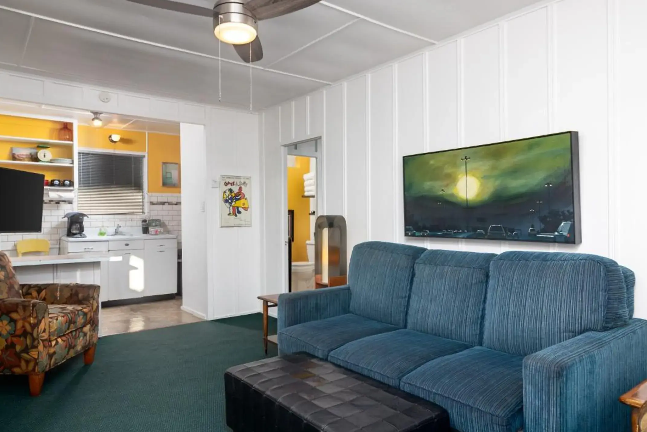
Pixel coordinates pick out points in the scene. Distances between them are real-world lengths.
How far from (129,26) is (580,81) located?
302cm

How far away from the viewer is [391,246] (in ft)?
11.9

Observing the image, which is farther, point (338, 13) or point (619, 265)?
point (338, 13)

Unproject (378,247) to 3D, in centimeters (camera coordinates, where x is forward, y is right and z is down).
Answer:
(367, 45, 25)

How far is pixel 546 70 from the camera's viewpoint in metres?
2.88

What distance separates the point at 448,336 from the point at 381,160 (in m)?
1.79

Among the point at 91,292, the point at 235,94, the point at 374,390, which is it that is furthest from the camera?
the point at 235,94

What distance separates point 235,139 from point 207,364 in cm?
290

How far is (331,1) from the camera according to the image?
2.84 meters

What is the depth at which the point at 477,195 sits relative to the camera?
10.6 feet

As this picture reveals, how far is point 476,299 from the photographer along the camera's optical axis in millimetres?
2824

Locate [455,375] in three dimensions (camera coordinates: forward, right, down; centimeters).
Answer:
(222, 65, 78)

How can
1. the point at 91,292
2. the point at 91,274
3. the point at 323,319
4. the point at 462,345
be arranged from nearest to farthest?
the point at 462,345, the point at 323,319, the point at 91,292, the point at 91,274

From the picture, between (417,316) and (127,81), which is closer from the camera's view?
(417,316)

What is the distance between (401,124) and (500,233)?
1318mm

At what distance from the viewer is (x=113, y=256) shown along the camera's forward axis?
643cm

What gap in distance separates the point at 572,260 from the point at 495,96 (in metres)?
1.29

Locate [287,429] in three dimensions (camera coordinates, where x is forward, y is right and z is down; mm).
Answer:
(2063, -159, 964)

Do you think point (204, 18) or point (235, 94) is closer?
point (204, 18)

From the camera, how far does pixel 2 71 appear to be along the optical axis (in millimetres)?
4225

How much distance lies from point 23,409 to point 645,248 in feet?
13.1

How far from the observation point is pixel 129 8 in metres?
2.94

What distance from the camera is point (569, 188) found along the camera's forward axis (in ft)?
8.88
